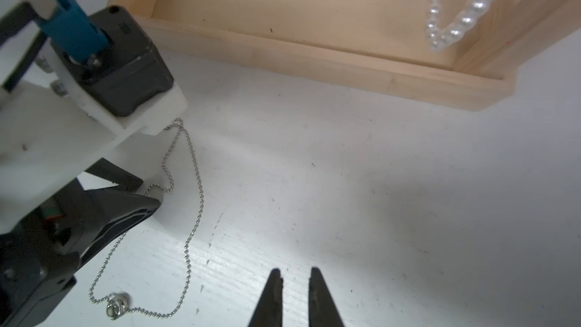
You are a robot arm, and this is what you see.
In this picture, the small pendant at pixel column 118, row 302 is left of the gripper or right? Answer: left
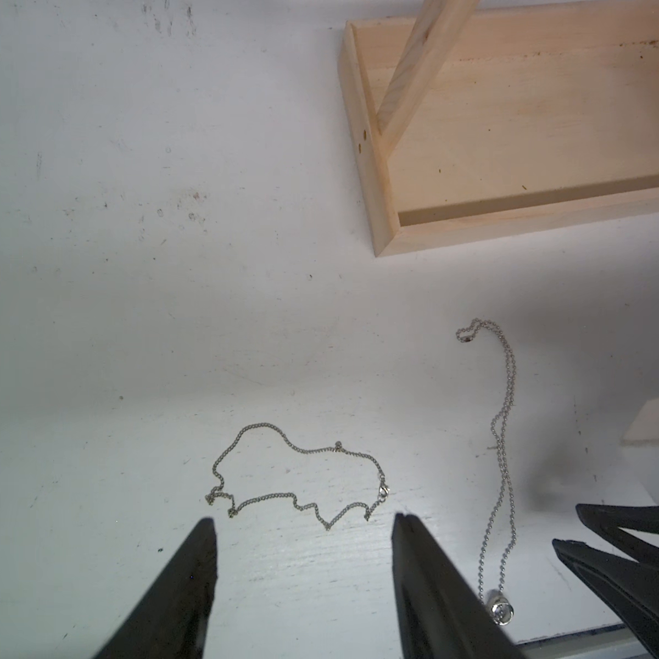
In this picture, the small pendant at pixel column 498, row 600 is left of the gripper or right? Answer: right
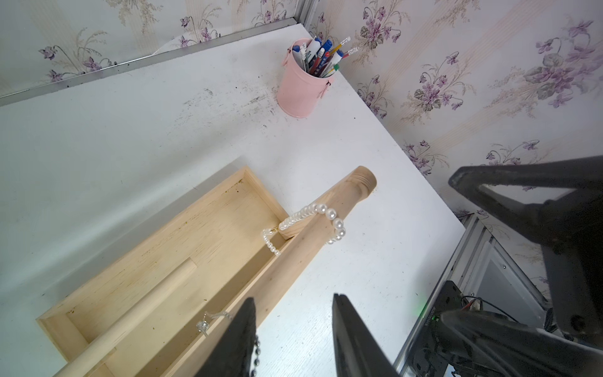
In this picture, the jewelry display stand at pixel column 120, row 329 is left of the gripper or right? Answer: left
